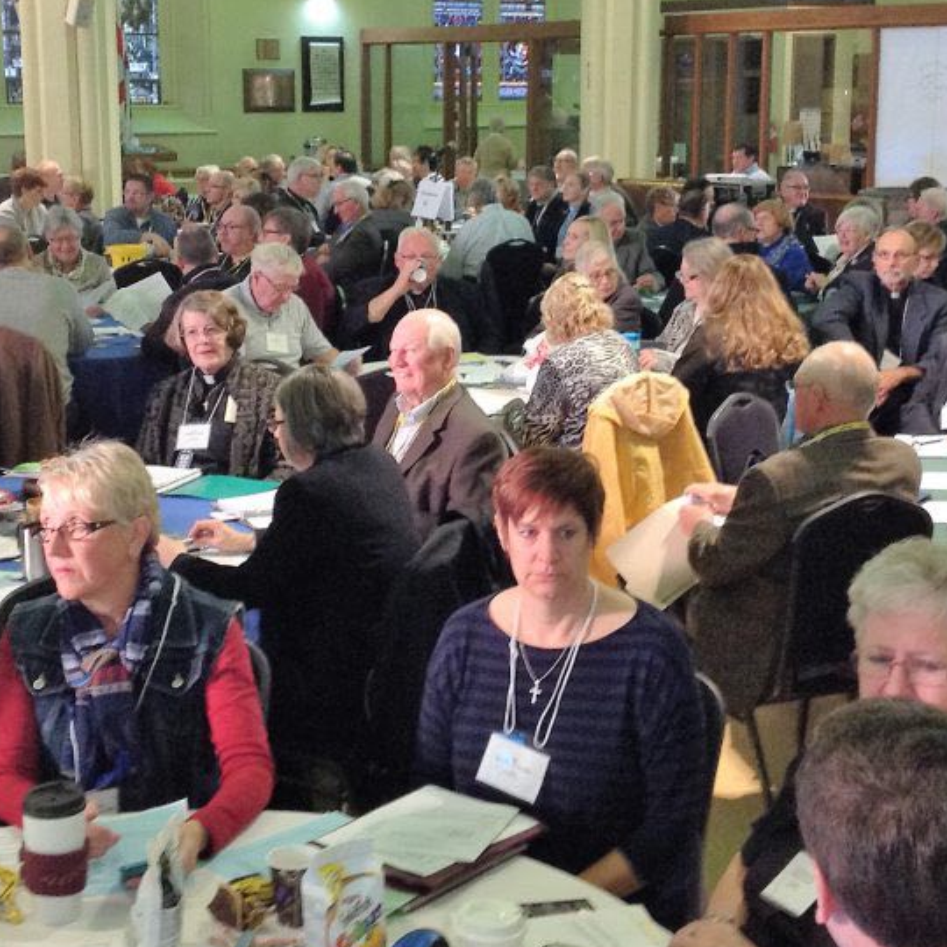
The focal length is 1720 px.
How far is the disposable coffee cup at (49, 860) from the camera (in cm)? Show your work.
Opposite edges: (54, 780), (54, 924)
Actual size ≈ 20.8 cm
Size in pixels = 924 - 780 = 144 px
Depth = focal length × actual size / size in pixels = 1720 × 20.8 / 144 = 248.4 cm
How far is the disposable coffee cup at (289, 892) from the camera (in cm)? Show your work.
Opposite edges: (290, 846), (285, 927)
Actual size ≈ 11.4 cm
Size in pixels = √((290 - 285)² + (927 - 846)²) = 81 px
Depth = focal length × actual size / size in pixels = 1720 × 11.4 / 81 = 242.1 cm
